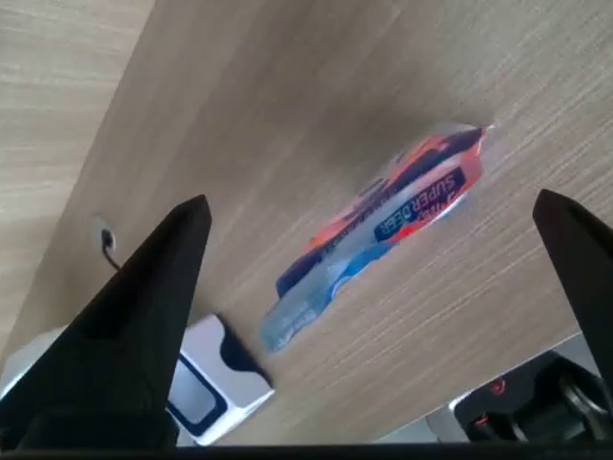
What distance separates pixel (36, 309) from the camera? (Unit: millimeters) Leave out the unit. 676
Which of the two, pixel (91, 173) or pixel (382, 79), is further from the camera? pixel (91, 173)
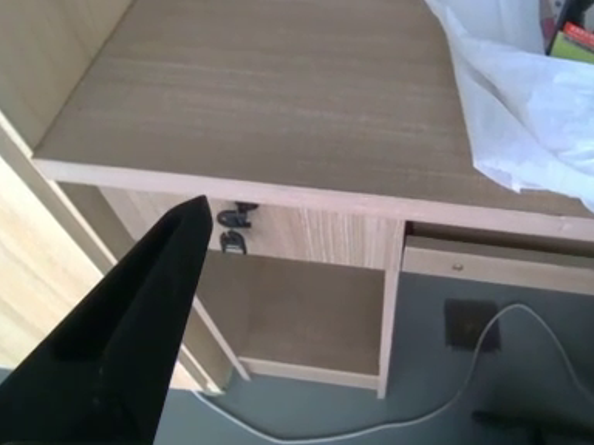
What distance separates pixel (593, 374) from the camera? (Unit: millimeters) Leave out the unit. 857
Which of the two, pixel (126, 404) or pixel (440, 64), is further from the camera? pixel (440, 64)
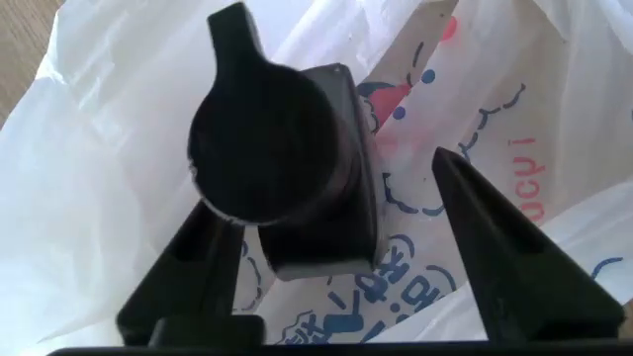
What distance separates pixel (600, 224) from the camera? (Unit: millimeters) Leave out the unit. 157
